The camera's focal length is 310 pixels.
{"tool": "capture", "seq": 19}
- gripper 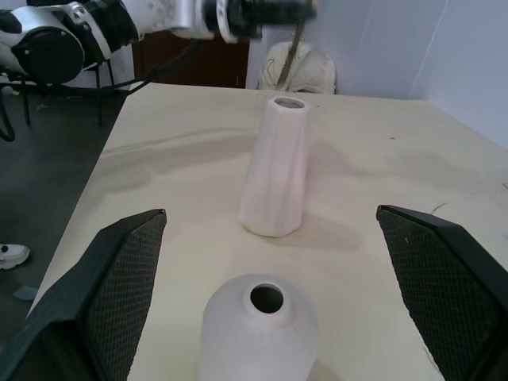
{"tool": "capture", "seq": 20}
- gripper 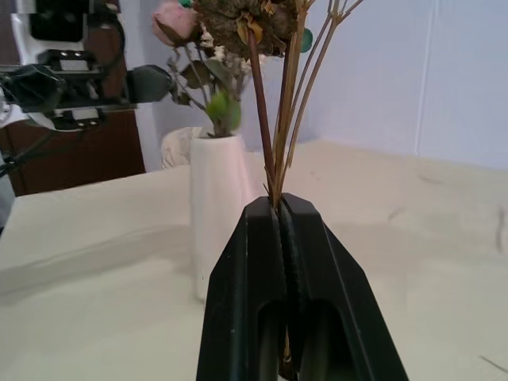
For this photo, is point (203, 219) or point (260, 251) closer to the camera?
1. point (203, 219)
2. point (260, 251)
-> 2. point (260, 251)
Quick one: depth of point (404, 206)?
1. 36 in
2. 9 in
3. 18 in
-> 3. 18 in
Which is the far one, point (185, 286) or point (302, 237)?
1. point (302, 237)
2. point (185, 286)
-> 2. point (185, 286)
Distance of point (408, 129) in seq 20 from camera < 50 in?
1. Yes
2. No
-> 1. Yes
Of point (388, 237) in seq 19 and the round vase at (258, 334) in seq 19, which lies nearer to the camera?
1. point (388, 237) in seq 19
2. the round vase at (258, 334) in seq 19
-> 1. point (388, 237) in seq 19
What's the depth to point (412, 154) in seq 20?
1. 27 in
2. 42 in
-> 1. 27 in
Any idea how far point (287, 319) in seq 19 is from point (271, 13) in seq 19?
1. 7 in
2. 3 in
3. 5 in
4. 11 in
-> 4. 11 in
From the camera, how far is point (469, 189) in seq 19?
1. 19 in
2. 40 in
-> 1. 19 in
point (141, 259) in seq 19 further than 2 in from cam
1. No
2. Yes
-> 2. Yes
